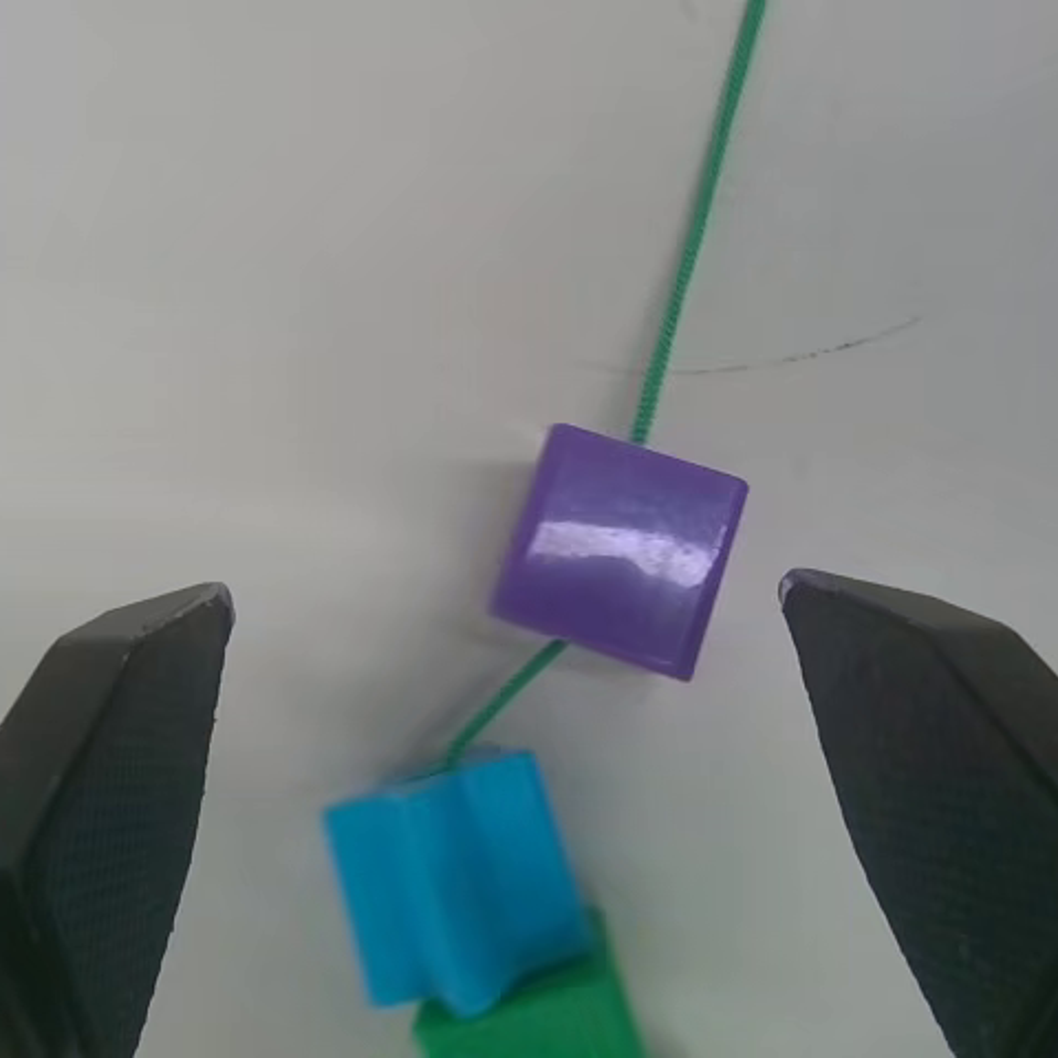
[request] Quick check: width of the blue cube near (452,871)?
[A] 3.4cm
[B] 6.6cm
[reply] A
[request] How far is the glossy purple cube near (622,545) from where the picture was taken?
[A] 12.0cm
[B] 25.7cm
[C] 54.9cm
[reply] A
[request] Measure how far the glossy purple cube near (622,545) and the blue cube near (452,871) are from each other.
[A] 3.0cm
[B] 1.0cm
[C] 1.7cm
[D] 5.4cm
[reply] D
